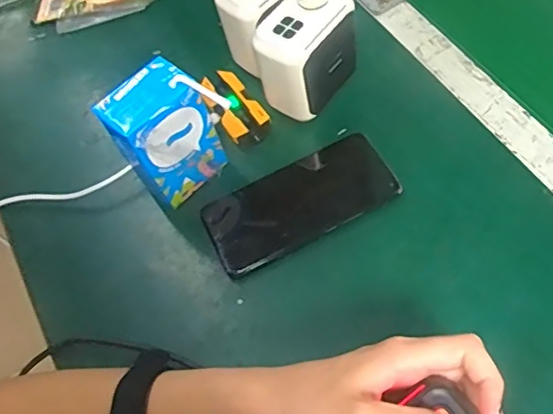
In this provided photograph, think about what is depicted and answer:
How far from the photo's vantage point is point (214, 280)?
45.1 centimetres

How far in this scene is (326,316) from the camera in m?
0.419

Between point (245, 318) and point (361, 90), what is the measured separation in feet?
0.782

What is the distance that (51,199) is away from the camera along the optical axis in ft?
1.687

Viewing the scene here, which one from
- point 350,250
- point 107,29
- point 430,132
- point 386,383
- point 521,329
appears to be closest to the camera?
point 386,383

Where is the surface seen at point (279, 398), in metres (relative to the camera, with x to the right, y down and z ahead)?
(0.002, 0.101, 0.298)

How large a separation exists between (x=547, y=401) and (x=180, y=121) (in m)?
0.322

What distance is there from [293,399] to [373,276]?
154mm

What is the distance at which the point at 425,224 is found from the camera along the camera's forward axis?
17.20 inches

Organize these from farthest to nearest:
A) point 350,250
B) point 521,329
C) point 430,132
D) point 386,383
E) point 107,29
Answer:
point 107,29 → point 430,132 → point 350,250 → point 521,329 → point 386,383

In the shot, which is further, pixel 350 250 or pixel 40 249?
pixel 40 249

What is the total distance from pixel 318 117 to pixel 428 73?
0.113 metres

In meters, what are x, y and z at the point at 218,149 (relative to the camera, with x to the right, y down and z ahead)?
(-0.048, -0.049, 0.485)

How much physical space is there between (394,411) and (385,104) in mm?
313

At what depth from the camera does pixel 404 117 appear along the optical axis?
0.499 meters

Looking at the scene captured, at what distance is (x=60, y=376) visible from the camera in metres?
0.379

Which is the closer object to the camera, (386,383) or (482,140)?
(386,383)

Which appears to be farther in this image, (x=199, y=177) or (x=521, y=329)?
(x=199, y=177)

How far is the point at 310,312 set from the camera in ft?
1.387

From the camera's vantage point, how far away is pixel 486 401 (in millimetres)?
270

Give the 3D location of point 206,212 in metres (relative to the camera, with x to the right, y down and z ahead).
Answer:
(-0.057, 0.005, 0.482)

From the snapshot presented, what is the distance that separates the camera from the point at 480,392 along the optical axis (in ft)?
0.895

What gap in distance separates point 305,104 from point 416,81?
0.378ft
